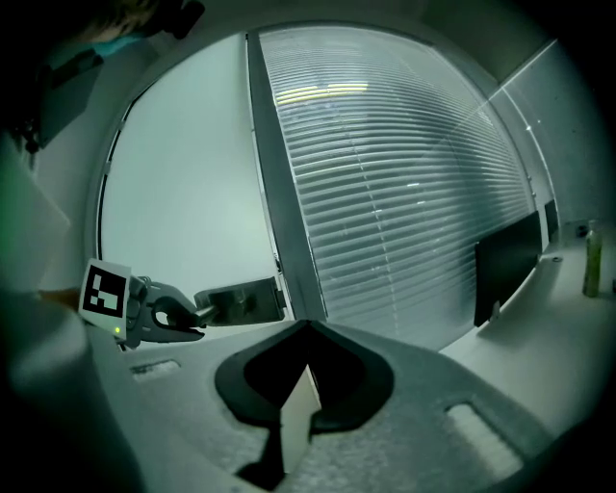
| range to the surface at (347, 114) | 0.281 m |
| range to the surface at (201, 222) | 0.286 m |
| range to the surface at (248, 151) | 0.286 m |
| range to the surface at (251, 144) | 0.285 m |
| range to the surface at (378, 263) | 0.276 m |
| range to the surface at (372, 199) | 0.278 m |
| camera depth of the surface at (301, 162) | 0.279 m |
